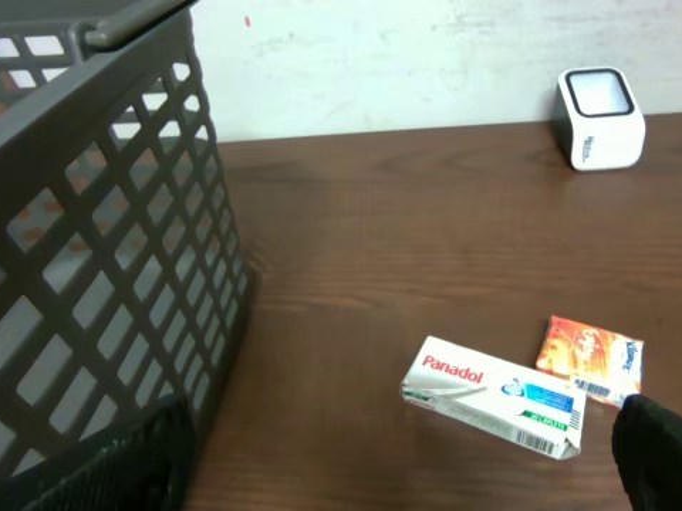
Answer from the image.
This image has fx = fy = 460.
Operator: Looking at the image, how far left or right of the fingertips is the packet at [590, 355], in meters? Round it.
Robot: About 0.14m to the right.
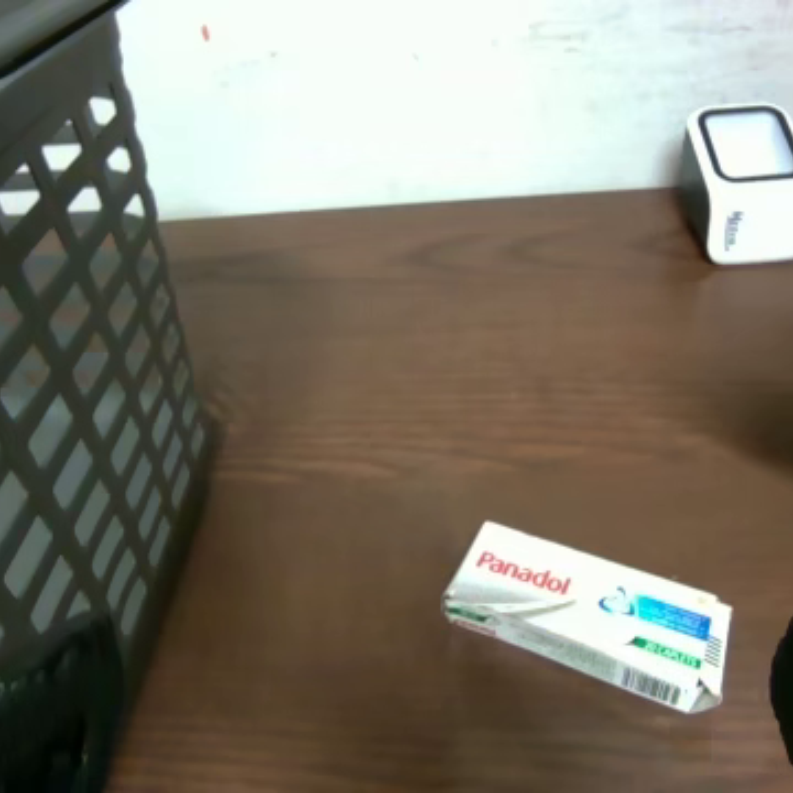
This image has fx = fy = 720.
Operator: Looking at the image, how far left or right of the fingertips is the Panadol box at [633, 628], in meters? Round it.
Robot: About 0.08m to the right.
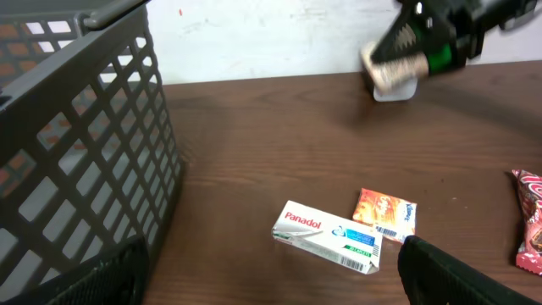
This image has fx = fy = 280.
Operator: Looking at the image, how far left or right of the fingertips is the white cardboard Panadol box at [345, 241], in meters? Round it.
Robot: About 0.09m to the right.
